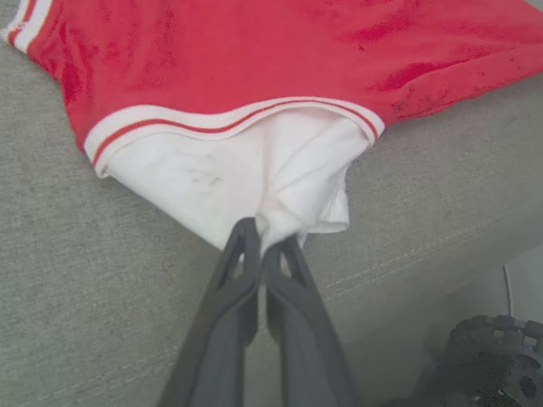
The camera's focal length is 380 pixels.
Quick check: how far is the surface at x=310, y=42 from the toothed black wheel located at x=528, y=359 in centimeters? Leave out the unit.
45.5

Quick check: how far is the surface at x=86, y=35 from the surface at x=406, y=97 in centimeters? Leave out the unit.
18.3

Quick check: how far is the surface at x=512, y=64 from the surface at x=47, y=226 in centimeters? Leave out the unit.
30.3

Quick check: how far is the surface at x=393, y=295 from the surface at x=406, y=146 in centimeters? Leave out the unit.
10.0

